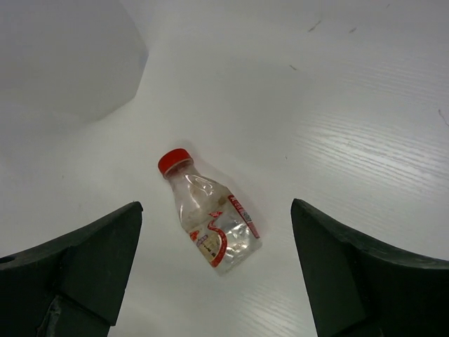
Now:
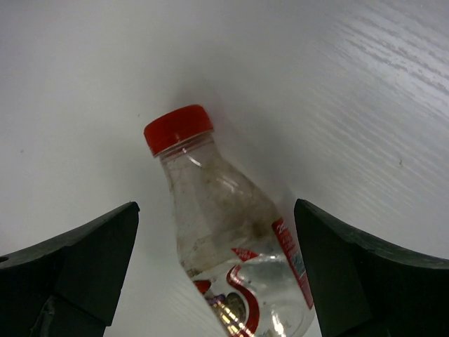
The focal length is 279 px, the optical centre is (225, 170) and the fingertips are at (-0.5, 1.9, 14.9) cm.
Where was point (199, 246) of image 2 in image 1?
[191, 215]
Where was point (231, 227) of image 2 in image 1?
[206, 203]
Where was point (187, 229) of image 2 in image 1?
[183, 208]
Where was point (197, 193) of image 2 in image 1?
[187, 191]
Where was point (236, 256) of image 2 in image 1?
[211, 216]
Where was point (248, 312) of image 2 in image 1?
[220, 241]
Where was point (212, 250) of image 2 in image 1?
[198, 216]
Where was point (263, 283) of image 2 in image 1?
[227, 226]
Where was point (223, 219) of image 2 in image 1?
[202, 200]
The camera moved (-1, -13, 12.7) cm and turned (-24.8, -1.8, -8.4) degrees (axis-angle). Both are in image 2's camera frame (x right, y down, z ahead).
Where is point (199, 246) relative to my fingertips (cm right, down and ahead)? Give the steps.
Same point in image 1: (191, 215)
Lens distortion: small
With the camera's turn undone = (191, 215) rotated by (24.8, 1.8, 8.4) degrees = (202, 87)
Parallax in y = 87 - 246 = -159 px
Pixels from centre = 87 - 170 = -83 px
Depth = (focal length * move down - pixels from centre * move ahead) / parallax = (279 * (-13) - (-83) * 12.7) / (-159) = (-3627 - (-1054.1)) / (-159) = -2572.9 / (-159) = 16.2 cm
Right of the camera = (x - centre x) * depth / focal length = (199 - 225) * 16.2 / 279 = -1.5 cm
Down from the camera = (y - centre y) * depth / focal length = (246 - 170) * 16.2 / 279 = 4.4 cm
From the fingertips = (right, down, depth) - fingertips = (-1.5, 4.4, 16.2) - (-0.5, 1.9, 14.9) = (-1.0, 2.5, 1.3) cm
Would closing now pinch that exact spot? no
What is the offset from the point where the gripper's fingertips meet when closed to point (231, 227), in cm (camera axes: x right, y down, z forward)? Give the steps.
Same point in image 1: (206, 203)
Lens distortion: small
With the camera's turn undone = (206, 203) rotated by (24.8, 1.8, 8.4) degrees = (219, 77)
Parallax in y = 77 - 227 = -150 px
Pixels from centre = 77 - 170 = -93 px
Depth = (focal length * move down - pixels from centre * move ahead) / parallax = (279 * (-13) - (-93) * 12.7) / (-150) = (-3627 - (-1181.1)) / (-150) = -2445.9 / (-150) = 16.3 cm
Right of the camera = (x - centre x) * depth / focal length = (231 - 225) * 16.3 / 279 = 0.4 cm
Down from the camera = (y - centre y) * depth / focal length = (227 - 170) * 16.3 / 279 = 3.3 cm
From the fingertips = (right, down, depth) - fingertips = (0.4, 3.3, 16.3) - (-0.5, 1.9, 14.9) = (0.9, 1.4, 1.4) cm
Would closing now pinch that exact spot? no
